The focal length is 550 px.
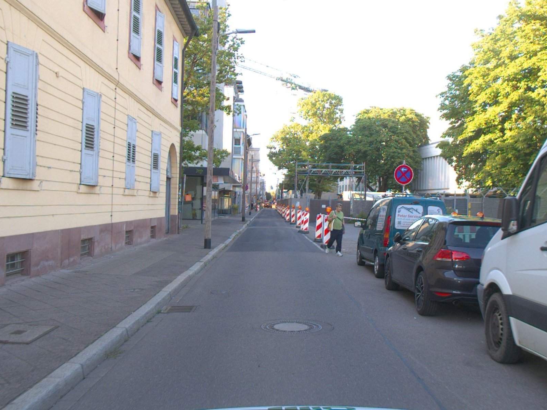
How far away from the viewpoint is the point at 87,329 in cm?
627

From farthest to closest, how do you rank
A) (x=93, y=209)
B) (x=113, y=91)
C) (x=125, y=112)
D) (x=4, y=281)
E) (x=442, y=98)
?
1. (x=442, y=98)
2. (x=125, y=112)
3. (x=113, y=91)
4. (x=93, y=209)
5. (x=4, y=281)

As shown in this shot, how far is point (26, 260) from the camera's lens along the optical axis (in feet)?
32.0

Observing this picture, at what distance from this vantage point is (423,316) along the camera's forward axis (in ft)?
25.5

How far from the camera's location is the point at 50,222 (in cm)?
1054

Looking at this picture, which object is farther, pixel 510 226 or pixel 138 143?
pixel 138 143

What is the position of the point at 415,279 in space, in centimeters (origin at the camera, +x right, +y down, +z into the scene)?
(229, 115, 890)

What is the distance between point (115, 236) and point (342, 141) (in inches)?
2312

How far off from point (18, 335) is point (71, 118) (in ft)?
21.8

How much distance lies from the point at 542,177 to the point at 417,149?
7211cm

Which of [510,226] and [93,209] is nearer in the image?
[510,226]

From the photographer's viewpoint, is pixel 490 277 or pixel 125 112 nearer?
pixel 490 277

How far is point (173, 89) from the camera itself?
22927 mm

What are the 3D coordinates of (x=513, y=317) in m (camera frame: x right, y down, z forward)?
(2.39, 1.07, 5.47)

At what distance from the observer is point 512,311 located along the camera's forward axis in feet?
18.1

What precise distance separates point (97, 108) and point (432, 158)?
62942 mm

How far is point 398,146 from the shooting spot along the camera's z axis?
2726 inches

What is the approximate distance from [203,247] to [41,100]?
940cm

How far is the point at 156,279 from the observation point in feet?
34.5

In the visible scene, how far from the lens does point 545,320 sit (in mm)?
4807

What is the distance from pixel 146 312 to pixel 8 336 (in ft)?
6.29

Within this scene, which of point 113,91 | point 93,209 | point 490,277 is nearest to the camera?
point 490,277

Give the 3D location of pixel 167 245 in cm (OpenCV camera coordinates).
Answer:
(-350, 128, 1825)
